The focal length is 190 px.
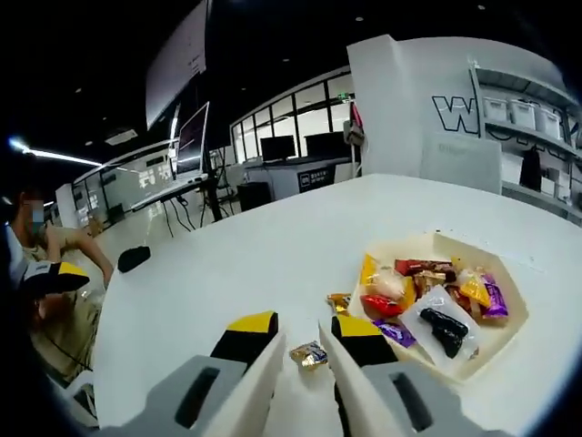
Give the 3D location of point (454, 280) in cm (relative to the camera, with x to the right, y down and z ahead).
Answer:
(16.7, 5.8, 15.7)

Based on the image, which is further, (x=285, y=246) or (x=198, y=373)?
(x=285, y=246)

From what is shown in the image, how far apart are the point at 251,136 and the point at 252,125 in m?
0.327

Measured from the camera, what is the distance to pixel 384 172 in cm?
232.3

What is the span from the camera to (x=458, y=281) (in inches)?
5.78

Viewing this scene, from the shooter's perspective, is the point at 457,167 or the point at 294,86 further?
the point at 294,86

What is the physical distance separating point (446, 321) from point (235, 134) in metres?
6.113

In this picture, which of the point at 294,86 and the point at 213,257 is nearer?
the point at 213,257

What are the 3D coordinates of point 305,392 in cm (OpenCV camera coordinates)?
(0.2, 12.7, 10.8)

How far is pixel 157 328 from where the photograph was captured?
0.541 ft

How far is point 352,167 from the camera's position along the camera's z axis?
2.451 m

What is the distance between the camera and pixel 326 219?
1.405 feet

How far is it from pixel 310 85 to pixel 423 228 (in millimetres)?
4115

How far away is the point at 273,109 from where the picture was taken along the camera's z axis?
4141mm

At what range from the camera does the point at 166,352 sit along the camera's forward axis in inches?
5.29

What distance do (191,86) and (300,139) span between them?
154.39 inches

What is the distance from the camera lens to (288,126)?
4043 mm

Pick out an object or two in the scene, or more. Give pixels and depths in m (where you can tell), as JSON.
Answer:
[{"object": "white bench", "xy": [227, 264], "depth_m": 0.297}, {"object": "tray", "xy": [513, 313]}, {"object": "wrapped candy", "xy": [309, 354]}]
